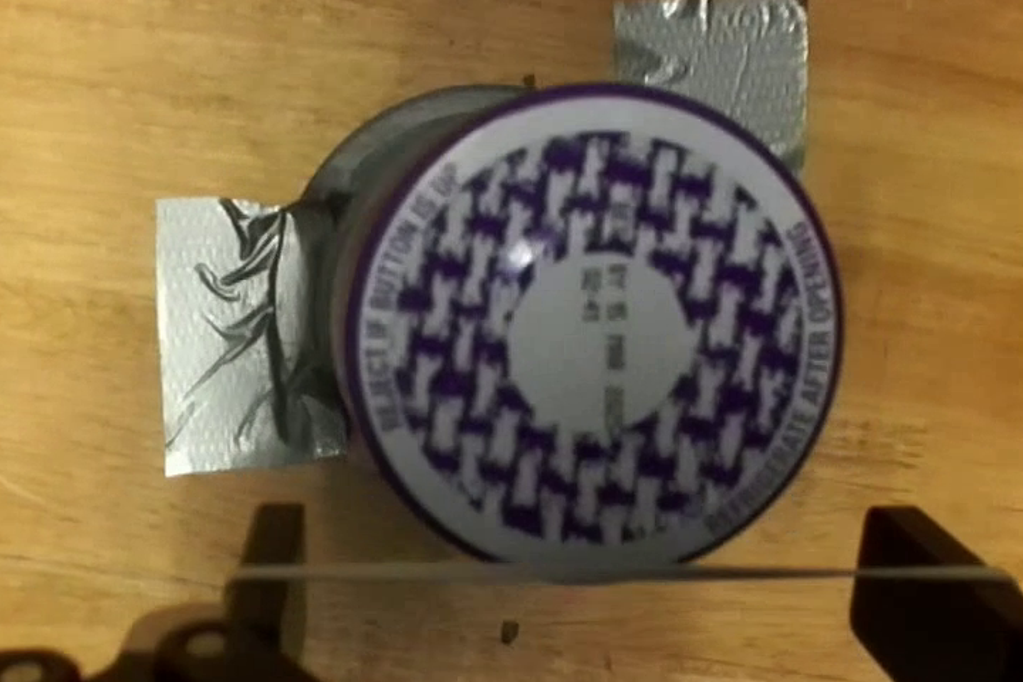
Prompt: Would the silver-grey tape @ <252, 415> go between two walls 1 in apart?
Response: no

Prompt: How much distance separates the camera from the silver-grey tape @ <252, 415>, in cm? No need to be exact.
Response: 27 cm

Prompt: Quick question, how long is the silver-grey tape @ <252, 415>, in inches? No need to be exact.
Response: 3 in

